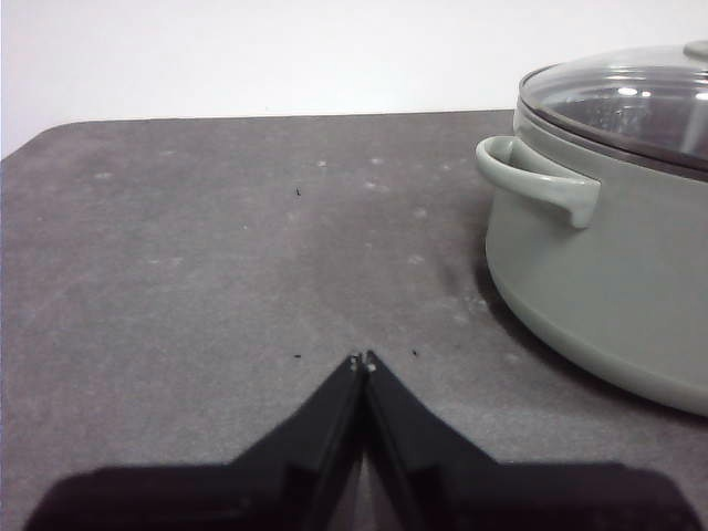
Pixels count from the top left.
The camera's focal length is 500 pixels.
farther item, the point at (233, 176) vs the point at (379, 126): the point at (379, 126)
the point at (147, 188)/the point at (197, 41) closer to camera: the point at (147, 188)
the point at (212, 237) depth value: 43.5 centimetres
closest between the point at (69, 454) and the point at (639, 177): the point at (639, 177)
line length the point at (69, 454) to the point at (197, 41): 60.6 centimetres
